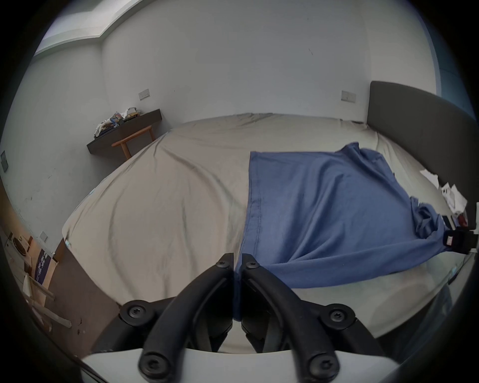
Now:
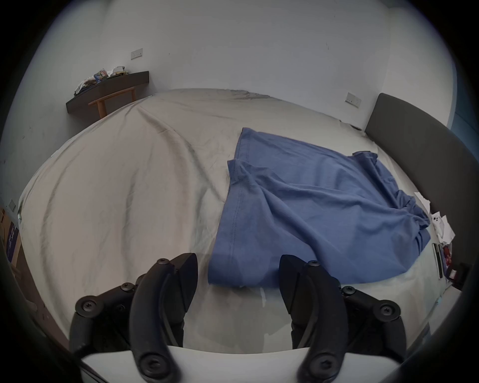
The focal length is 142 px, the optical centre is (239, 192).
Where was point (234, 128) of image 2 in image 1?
[245, 155]
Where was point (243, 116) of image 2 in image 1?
[251, 143]
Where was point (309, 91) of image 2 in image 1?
[306, 99]
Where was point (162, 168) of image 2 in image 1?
[201, 196]
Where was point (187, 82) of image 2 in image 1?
[196, 115]
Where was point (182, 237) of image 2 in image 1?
[223, 233]
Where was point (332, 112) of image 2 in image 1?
[332, 113]
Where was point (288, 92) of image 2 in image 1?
[287, 105]
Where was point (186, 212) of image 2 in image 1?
[223, 220]
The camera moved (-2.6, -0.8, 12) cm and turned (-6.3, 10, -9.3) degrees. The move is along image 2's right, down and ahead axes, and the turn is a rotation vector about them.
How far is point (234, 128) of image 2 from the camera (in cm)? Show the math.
In image 1: (245, 155)
Lens distortion: small
Without the rotation = (245, 155) rotated by (6.3, -10, 9.3) degrees = (227, 137)
Shift in y = 137 − 128 = 9 px, too small to triangulate
Depth ≈ 37.3 cm
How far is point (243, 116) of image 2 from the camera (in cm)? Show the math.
In image 1: (251, 143)
Lens distortion: too large to triangulate
Depth ≈ 46.9 cm
